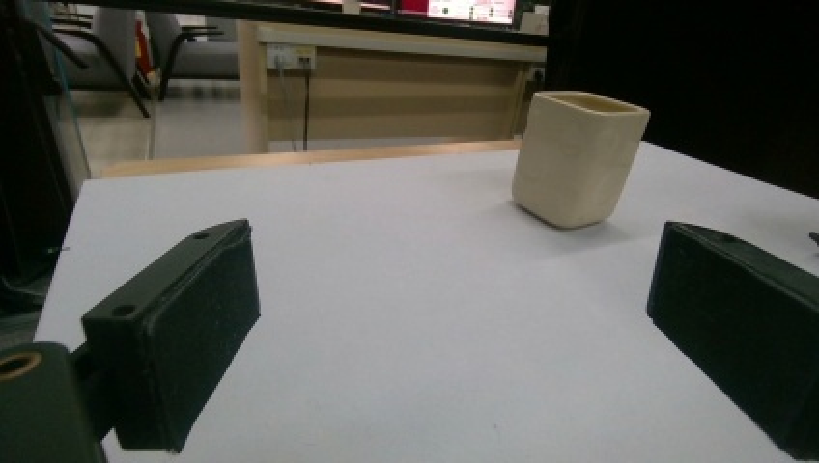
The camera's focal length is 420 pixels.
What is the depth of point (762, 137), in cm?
107.2
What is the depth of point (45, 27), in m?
1.140
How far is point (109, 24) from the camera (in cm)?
274.5
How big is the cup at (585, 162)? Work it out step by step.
Physical size ≈ 9.8 cm
Edge pixels: (522, 141), (627, 176)
Apparent size = √((627 - 522)² + (176 - 141)²) = 111 px
